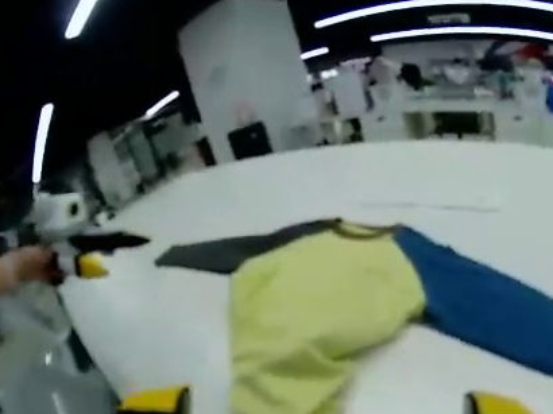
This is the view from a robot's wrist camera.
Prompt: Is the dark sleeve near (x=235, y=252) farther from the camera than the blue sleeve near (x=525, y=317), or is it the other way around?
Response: dark sleeve

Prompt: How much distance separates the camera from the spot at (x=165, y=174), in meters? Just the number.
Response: 5.46

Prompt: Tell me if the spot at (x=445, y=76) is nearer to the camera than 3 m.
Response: No

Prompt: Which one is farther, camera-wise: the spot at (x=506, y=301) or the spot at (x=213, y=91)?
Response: spot at (x=213, y=91)

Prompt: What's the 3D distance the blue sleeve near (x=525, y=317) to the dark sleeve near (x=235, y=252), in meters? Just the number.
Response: 0.51

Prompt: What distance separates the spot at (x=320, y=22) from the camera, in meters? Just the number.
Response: 4.32

